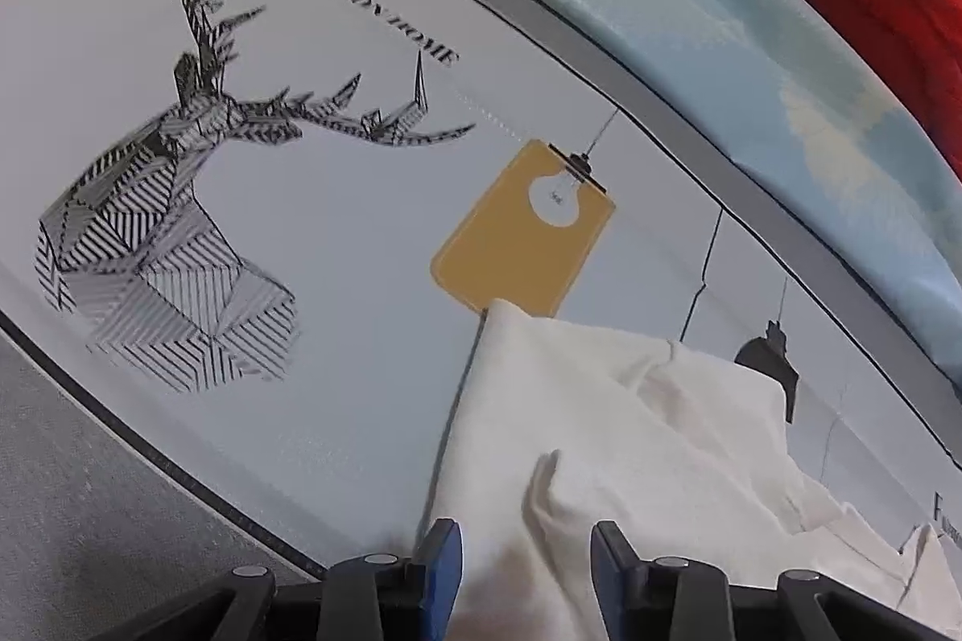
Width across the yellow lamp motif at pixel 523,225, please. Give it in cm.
6.1
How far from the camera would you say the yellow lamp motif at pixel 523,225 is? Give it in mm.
285
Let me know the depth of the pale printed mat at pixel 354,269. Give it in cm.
23.5
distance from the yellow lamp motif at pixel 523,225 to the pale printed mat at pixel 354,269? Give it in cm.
9.0
